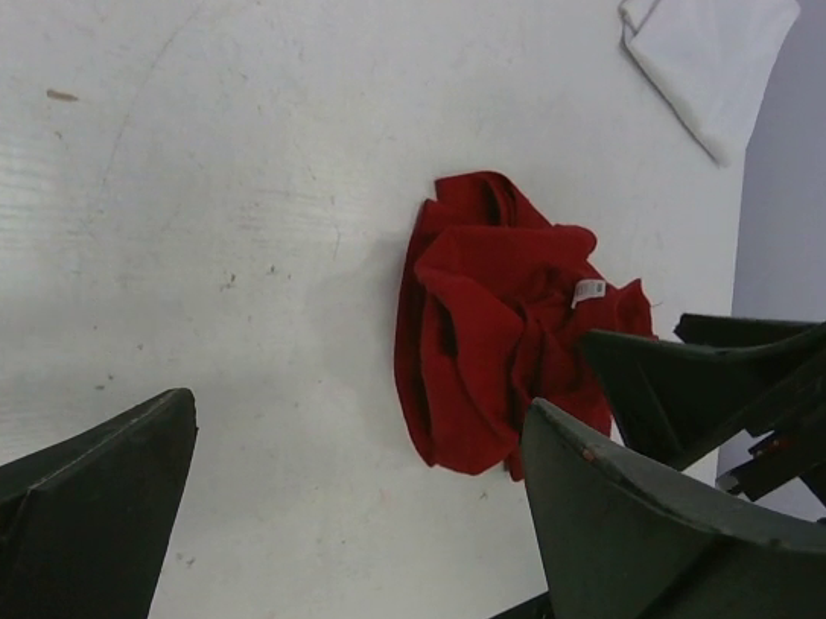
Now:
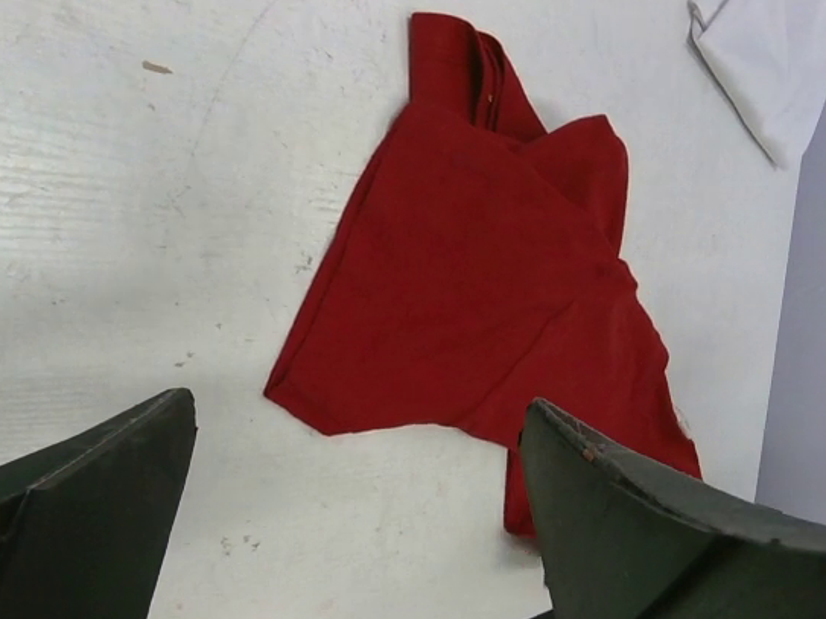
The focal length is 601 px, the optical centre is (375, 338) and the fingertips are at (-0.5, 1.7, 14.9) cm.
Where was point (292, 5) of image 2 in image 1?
[203, 27]
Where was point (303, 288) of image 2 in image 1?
[228, 306]
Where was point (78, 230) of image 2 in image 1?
out of view
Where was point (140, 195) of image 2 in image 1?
[51, 222]
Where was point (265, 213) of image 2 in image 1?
[184, 234]
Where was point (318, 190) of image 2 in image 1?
[239, 209]
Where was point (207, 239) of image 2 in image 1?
[124, 262]
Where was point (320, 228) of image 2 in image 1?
[242, 246]
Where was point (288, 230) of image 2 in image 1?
[209, 249]
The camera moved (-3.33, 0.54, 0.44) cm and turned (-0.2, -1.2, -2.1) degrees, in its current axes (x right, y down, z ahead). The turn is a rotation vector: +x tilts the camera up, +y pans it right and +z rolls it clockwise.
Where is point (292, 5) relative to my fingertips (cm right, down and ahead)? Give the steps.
Same point in image 1: (203, 27)
Lens distortion: small
Corrected for the turn = (203, 27) rotated by (0.2, 1.2, 2.1) degrees = (228, 20)
Parallax in x = 228 - 292 = -64 px
Pixels from centre = 228 - 375 = -147 px
Depth = (focal length * move right - pixels from centre * move ahead) / parallax = (601 * (-3.33) - (-147) * 0.44) / (-64) = (-2001.33 - (-64.68)) / (-64) = -1936.65 / (-64) = 30.3 cm
Right of the camera ≈ -4.2 cm
Down from the camera ≈ -17.0 cm
Offset = (right, down, depth) - fingertips = (-4.2, -17.0, 30.3) - (-0.5, 1.7, 14.9) = (-3.7, -18.7, 15.4) cm
Between the fingers? no
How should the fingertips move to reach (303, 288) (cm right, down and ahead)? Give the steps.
Same point in image 1: (228, 306)
Lens distortion: small
Corrected for the turn = (228, 306) rotated by (0.2, 1.2, 2.1) degrees = (243, 299)
Parallax in x = 243 - 303 = -60 px
Pixels from centre = 243 - 375 = -132 px
Depth = (focal length * move right - pixels from centre * move ahead) / parallax = (601 * (-3.33) - (-132) * 0.44) / (-60) = (-2001.33 - (-58.08)) / (-60) = -1943.25 / (-60) = 32.4 cm
Right of the camera = (x - centre x) * depth / focal length = (303 - 375) * 32.4 / 601 = -3.9 cm
Down from the camera = (y - centre y) * depth / focal length = (288 - 338) * 32.4 / 601 = -2.7 cm
Offset = (right, down, depth) - fingertips = (-3.9, -2.7, 32.4) - (-0.5, 1.7, 14.9) = (-3.4, -4.4, 17.5) cm
Between the fingers? no
